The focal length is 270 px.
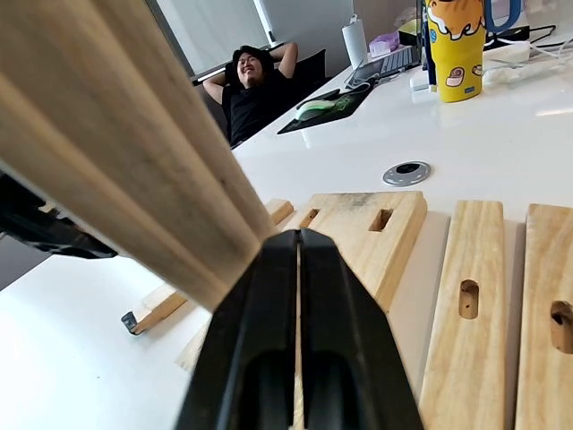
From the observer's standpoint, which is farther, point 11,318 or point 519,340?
point 11,318

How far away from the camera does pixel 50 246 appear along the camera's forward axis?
14.5 cm

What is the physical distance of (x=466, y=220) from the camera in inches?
8.60

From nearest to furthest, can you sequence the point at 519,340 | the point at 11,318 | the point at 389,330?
1. the point at 389,330
2. the point at 519,340
3. the point at 11,318

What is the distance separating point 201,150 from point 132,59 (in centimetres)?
3.0

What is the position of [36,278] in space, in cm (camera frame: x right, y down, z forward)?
(-53.2, 10.5, 56.4)

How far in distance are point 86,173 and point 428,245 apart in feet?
0.80

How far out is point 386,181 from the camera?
1.151 ft

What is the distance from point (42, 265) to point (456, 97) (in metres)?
0.92

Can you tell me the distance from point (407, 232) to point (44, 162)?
0.23 metres

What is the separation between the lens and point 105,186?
8.0 centimetres

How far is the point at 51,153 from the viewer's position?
0.07 meters

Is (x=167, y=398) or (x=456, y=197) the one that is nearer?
(x=167, y=398)

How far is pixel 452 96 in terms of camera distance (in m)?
0.49

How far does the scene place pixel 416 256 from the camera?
0.23 meters

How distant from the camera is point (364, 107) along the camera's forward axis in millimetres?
678

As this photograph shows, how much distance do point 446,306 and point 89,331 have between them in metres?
0.39

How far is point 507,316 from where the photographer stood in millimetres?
169

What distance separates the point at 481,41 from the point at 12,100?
589mm

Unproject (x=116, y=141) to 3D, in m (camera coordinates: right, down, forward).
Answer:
(-0.050, -0.025, 0.078)

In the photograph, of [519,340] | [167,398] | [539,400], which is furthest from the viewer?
[167,398]

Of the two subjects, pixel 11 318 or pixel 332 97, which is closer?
pixel 11 318

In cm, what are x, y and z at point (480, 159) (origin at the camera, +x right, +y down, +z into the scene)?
(21.9, -7.8, 31.5)
